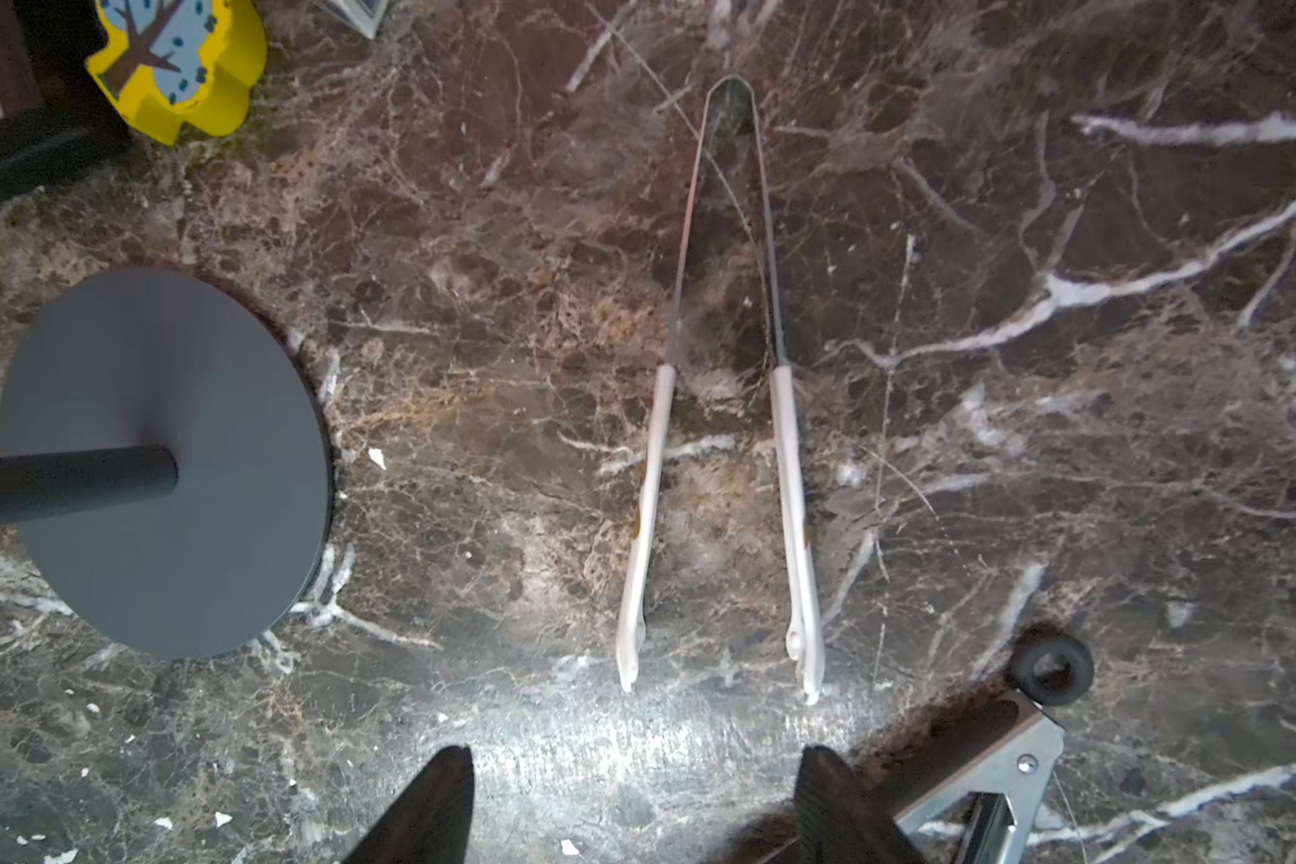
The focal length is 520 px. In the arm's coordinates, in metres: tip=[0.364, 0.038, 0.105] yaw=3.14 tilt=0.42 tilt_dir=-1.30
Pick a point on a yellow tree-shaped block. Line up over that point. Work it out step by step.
Yellow tree-shaped block: pixel (177, 65)
Where the gripper would land: (664, 609)
Error right in the image ~ -0.159 m
Error up in the image ~ 0.171 m
Image right, in the arm's axes = (cos(yaw), sin(yaw)) = (cos(3.14), sin(3.14)) = (-1.000, 0.002)
Image up, in the arm's axes = (-sin(yaw), cos(yaw)) = (-0.002, -1.000)
Move = error right * image right + error up * image up = -0.159 * (-1.000, 0.002) + 0.171 * (-0.002, -1.000) = (0.159, -0.171) m
Goal = tip + move = (0.364, 0.038) + (0.159, -0.171) = (0.523, -0.133) m
Distance to move = sqrt(0.159**2 + (-0.171)**2) = 0.233 m
Lined up before the move (within 0.02 m)? 0.233 >= 0.02, so no
